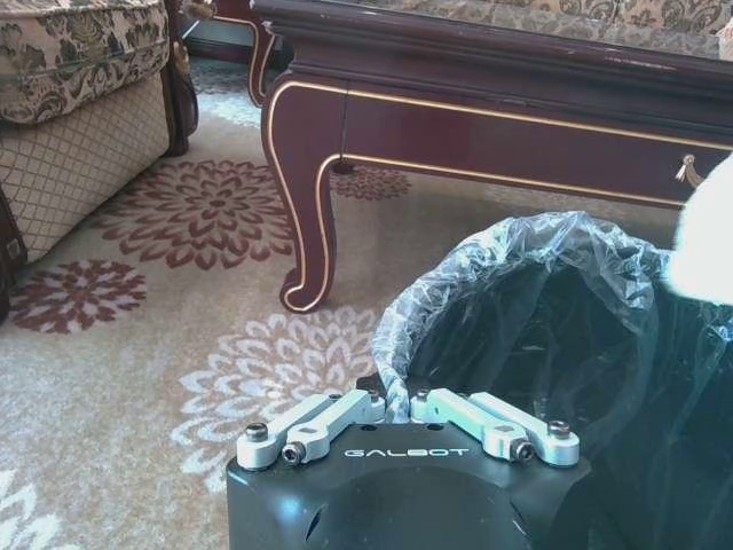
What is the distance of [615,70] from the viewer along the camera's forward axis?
0.562 m

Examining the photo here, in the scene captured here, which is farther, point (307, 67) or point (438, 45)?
point (307, 67)

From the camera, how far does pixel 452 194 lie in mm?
1392

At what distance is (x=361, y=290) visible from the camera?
0.933 metres

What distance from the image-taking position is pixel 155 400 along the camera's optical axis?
25.67 inches

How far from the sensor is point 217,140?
4.920ft

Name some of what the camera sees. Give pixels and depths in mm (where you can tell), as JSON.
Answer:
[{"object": "carved table leg", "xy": [299, 205], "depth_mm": 728}, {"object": "bin", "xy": [538, 332]}]

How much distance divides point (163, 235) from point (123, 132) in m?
0.260

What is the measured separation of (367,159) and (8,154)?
56.3 cm

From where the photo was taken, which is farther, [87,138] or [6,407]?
[87,138]

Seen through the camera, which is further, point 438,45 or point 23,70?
point 23,70

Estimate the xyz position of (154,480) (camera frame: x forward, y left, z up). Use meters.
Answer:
(0.557, 0.267, -0.248)

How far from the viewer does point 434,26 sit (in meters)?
0.541

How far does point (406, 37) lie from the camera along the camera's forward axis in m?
0.553

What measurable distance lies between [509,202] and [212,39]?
1978 mm

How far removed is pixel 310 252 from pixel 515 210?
0.798 meters

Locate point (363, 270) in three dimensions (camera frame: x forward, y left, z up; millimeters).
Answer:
(989, 11, 23)

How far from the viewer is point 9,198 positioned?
0.716m
